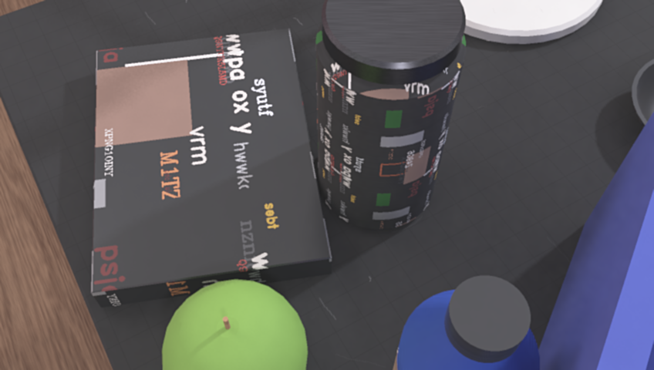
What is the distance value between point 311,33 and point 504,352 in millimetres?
344

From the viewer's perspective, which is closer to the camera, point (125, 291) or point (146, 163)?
point (125, 291)

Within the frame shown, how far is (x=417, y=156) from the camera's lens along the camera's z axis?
0.381m

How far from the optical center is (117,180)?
44.1 centimetres

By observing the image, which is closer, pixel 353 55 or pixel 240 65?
pixel 353 55

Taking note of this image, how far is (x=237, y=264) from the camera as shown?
1.344ft

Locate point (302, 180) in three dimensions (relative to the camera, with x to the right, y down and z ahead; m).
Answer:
(-0.015, -0.003, 0.441)

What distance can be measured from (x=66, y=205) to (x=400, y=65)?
25.3cm

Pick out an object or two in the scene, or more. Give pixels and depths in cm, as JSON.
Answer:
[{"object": "box", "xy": [202, 169], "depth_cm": 44.6}]

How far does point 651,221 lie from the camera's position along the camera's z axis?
255 millimetres

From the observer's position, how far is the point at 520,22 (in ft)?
1.732

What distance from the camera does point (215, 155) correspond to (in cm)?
45.2

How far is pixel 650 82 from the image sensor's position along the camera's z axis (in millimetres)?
496

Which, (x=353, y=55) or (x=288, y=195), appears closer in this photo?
(x=353, y=55)

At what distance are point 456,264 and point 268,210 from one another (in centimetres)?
12.0

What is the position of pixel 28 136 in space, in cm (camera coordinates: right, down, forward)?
(-20.6, -3.3, 48.8)

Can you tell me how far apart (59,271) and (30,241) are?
101 mm

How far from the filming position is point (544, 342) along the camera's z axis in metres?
0.394
